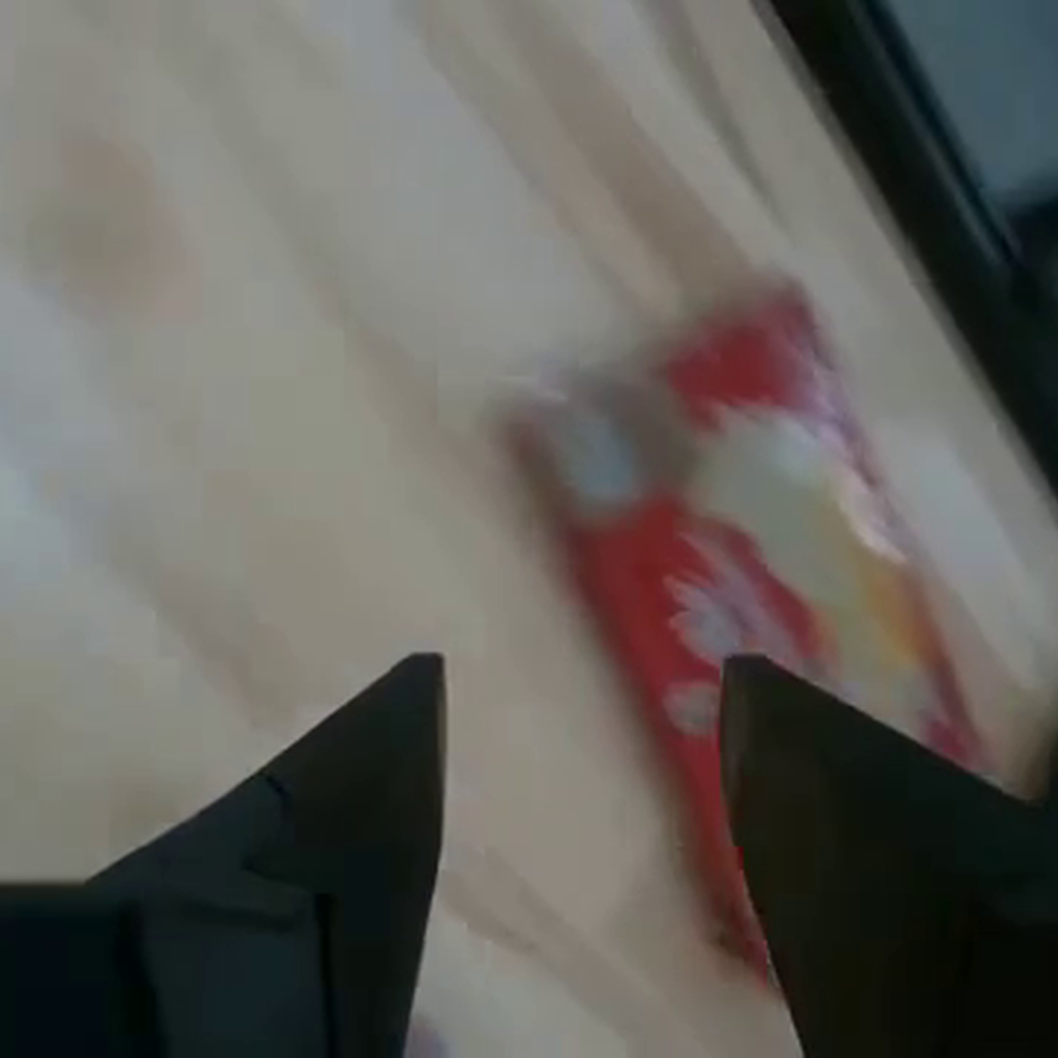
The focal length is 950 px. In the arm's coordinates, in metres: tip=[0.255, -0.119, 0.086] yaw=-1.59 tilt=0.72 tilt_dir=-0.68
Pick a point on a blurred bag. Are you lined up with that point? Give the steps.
Blurred bag: pixel (765, 589)
Where the gripper would land if lowered straight down: (316, 703)
Error right in the picture: about 0.121 m
Error up in the picture: about 0.031 m
Picture right, in the arm's axes = (cos(yaw), sin(yaw)) = (cos(-1.59), sin(-1.59)) = (-0.019, -1.000)
Picture up, in the arm's axes = (-sin(yaw), cos(yaw)) = (1.000, -0.019)
Move = error right * picture right + error up * picture up = 0.121 * (-0.019, -1.000) + 0.031 * (1.000, -0.019) = (0.029, -0.122) m
New position = tip + move = (0.255, -0.119) + (0.029, -0.122) = (0.284, -0.241) m
Distance to move = sqrt(0.029^2 + (-0.122)^2) = 0.125 m
Lined up (within 0.02 m)? 0.125 >= 0.02, so no
